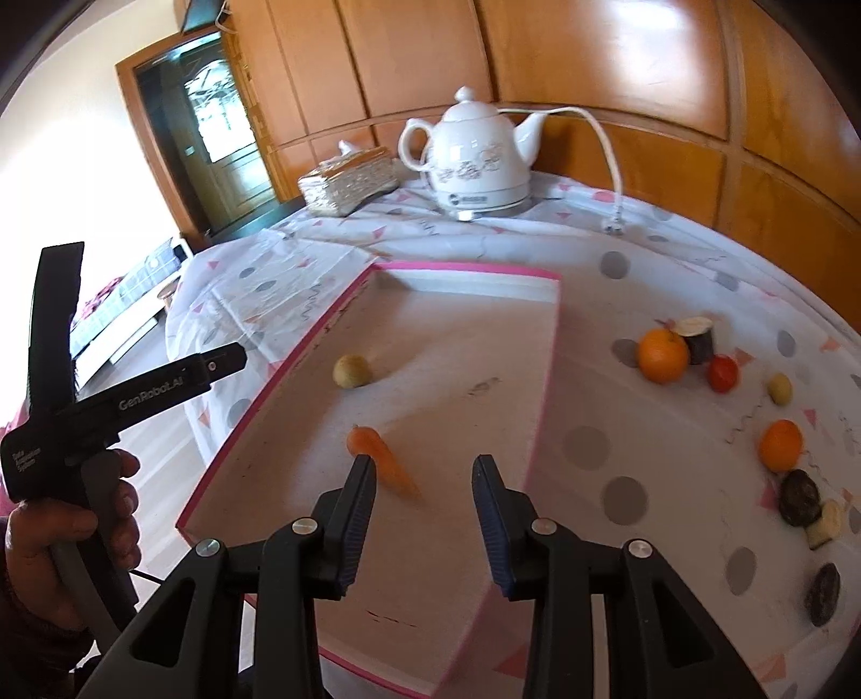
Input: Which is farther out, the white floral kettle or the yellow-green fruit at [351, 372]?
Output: the white floral kettle
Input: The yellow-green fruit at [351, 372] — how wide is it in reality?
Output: 2.9 cm
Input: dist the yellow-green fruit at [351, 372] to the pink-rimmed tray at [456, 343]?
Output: 8.5 cm
